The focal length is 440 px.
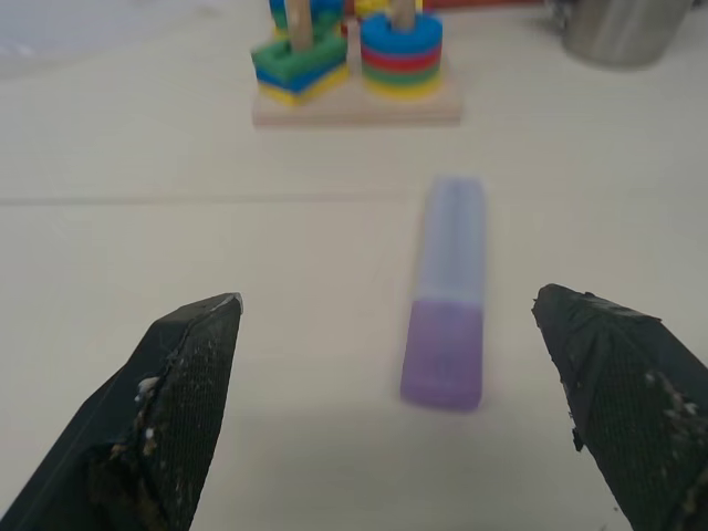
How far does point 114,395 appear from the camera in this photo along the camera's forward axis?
6.2 centimetres

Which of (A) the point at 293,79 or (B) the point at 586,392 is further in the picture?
(A) the point at 293,79

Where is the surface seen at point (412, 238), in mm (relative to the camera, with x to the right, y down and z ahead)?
(27, -14, 203)

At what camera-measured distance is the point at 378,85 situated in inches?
10.53

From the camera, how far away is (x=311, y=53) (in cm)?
26.0

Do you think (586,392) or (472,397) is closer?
(586,392)

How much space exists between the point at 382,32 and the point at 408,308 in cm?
16.7

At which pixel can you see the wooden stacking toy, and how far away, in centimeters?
[354, 66], 28.3 centimeters

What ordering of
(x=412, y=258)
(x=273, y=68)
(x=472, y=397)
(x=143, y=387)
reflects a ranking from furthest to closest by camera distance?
(x=273, y=68) → (x=412, y=258) → (x=472, y=397) → (x=143, y=387)

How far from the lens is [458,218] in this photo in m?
0.189

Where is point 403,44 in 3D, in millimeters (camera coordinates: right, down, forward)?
(28, -125, 245)

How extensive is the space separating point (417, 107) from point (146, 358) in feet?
0.762

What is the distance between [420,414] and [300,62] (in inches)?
8.26

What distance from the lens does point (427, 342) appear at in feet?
0.487

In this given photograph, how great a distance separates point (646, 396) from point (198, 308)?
78mm

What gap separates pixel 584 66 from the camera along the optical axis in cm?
31.6

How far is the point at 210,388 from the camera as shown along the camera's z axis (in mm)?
81

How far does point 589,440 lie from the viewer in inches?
3.18
